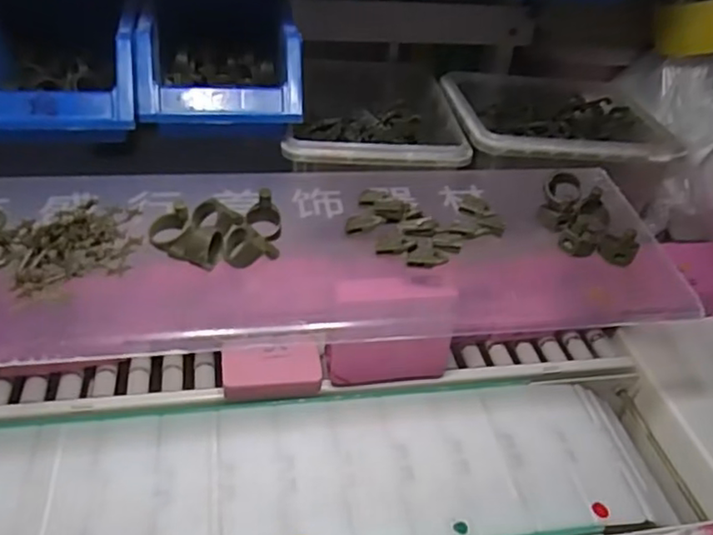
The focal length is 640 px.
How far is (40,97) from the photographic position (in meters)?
0.466

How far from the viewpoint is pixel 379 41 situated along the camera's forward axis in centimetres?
66.5

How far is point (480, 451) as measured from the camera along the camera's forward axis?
0.432m

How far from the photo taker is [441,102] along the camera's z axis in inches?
24.08

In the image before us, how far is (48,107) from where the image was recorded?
46.7cm

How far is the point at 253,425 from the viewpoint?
1.424ft

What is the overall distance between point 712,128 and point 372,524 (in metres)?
0.466

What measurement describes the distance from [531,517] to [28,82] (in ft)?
1.683

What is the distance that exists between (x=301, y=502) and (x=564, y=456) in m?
0.183

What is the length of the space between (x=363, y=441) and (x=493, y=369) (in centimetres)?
13.6

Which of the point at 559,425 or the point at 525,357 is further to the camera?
the point at 525,357

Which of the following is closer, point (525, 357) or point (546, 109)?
point (525, 357)

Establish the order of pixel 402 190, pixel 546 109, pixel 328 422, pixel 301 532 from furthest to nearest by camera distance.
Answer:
pixel 546 109
pixel 402 190
pixel 328 422
pixel 301 532

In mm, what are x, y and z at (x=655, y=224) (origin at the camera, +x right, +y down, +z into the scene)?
(294, -42, 626)

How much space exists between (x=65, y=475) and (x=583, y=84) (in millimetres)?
637

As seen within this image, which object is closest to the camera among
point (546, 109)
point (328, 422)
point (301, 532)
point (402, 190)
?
point (301, 532)

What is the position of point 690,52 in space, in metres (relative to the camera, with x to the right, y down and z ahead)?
(0.313, -0.201, 0.598)

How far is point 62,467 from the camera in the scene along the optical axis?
393mm

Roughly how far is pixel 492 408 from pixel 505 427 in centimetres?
1.7

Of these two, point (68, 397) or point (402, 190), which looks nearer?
point (68, 397)

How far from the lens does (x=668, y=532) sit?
0.412 m

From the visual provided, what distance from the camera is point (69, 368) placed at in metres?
0.463

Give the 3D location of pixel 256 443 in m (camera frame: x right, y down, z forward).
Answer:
(-0.066, 0.116, 0.422)
